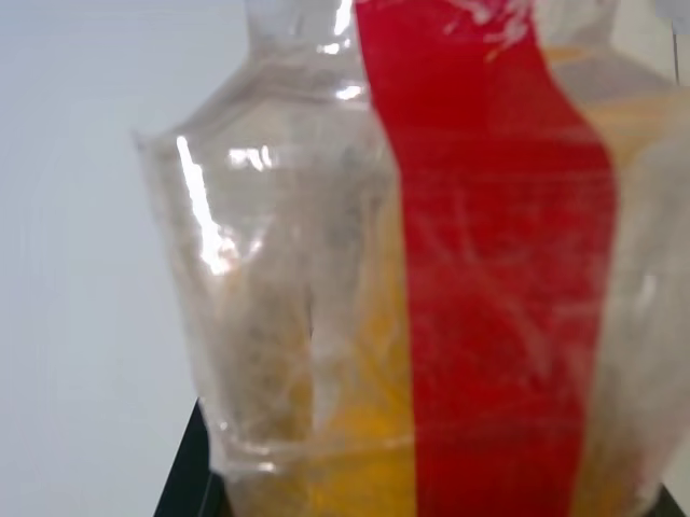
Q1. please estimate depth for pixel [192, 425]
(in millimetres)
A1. About 69 millimetres.

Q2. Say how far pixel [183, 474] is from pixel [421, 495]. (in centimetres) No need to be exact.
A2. 4 centimetres or so.

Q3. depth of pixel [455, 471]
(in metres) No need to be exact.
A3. That's 0.06 metres.

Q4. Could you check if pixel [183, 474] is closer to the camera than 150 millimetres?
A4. Yes.

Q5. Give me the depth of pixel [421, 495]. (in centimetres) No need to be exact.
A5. Maybe 6 centimetres.

